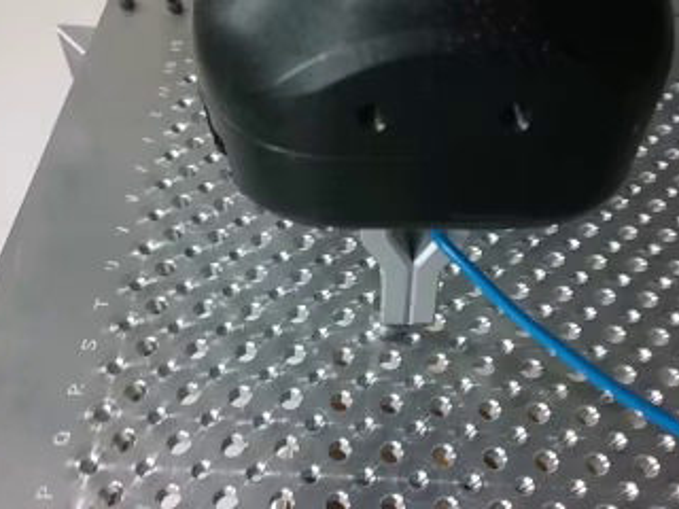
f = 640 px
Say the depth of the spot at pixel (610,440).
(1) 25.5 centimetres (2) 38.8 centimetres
1

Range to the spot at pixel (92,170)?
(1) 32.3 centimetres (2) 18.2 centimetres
1

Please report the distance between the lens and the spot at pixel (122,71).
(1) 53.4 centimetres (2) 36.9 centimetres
2

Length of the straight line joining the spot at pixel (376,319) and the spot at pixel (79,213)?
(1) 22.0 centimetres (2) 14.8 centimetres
2

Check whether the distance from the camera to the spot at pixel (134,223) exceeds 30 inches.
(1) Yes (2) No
2

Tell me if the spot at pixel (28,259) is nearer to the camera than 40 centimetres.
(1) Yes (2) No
1

